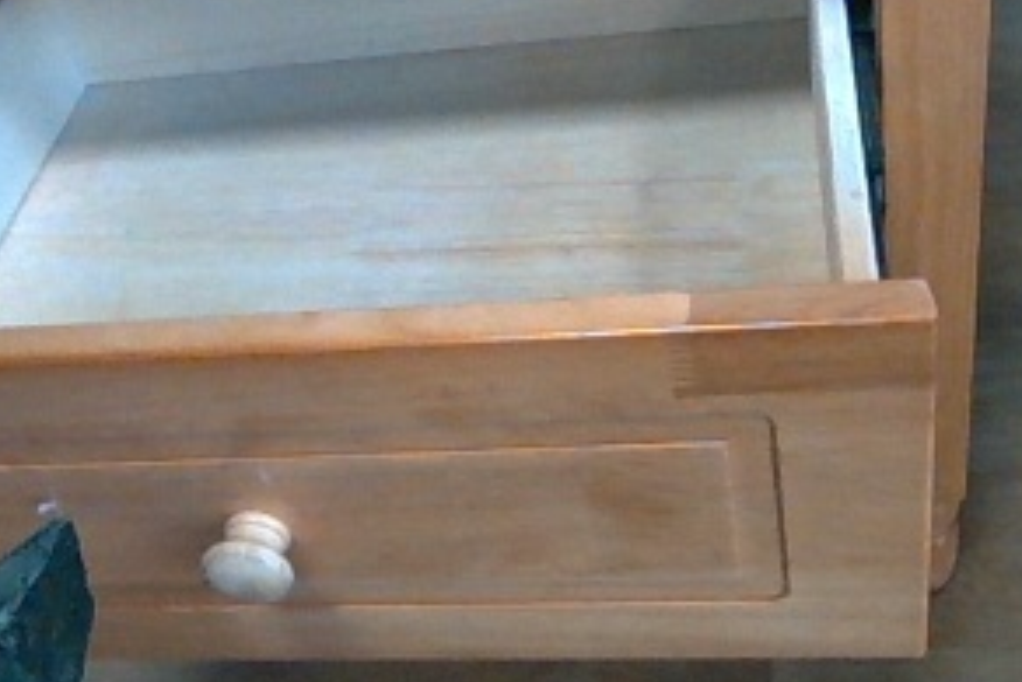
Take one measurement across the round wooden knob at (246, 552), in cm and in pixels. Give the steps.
Physical span ≈ 2.4 cm
Edge pixels: (246, 512), (246, 599)
Apparent span = 599 - 512 = 87 px
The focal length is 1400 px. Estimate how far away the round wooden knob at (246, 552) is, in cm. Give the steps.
Distance = focal length * physical span / apparent span = 1400 * 2.4 / 87 = 38.6 cm
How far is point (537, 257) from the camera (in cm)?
51.1
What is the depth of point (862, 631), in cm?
40.0
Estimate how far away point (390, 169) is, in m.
0.56
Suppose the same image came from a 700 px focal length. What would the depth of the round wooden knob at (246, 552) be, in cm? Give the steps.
Distance = focal length * physical span / apparent span = 700 * 2.4 / 87 = 19.3 cm
